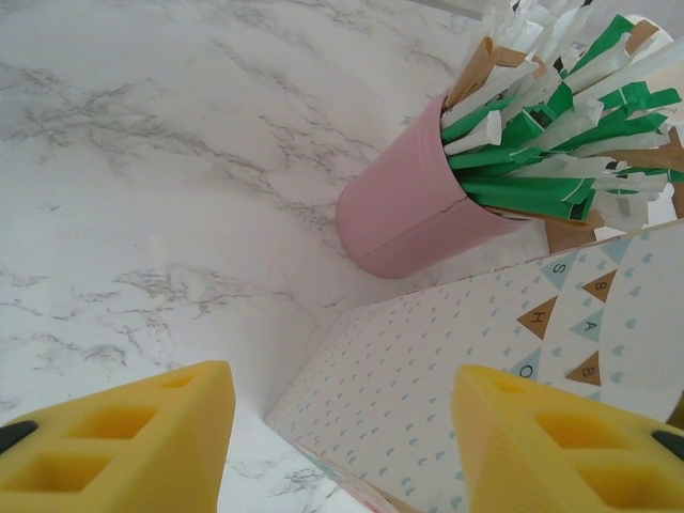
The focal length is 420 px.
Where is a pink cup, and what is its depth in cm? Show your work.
Location: (407, 216)
Edge pixels: (383, 154), (448, 258)
Size in pixels = sqrt((448 - 383)**2 + (258 - 154)**2) = 123 px
Real size ~ 9.1 cm
Distance from the camera = focal length * real size / size in pixels = 420 * 9.1 / 123 = 31.1 cm
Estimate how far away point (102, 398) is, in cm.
7.3
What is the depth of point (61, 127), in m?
0.307
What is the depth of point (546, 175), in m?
0.191
